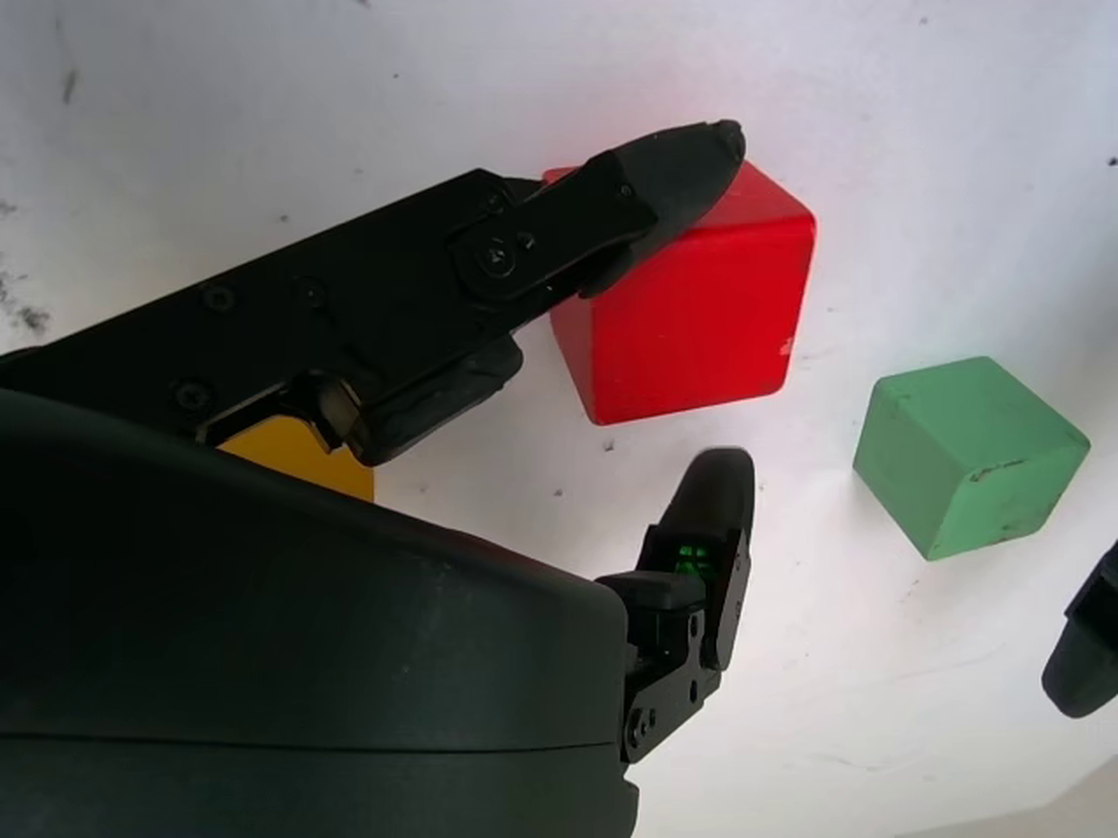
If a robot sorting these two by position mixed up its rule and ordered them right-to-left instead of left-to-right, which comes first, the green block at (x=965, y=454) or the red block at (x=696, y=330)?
the green block
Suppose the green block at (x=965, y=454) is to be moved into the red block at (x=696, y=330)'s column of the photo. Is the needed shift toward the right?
no
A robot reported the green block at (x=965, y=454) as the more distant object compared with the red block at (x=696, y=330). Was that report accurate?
yes
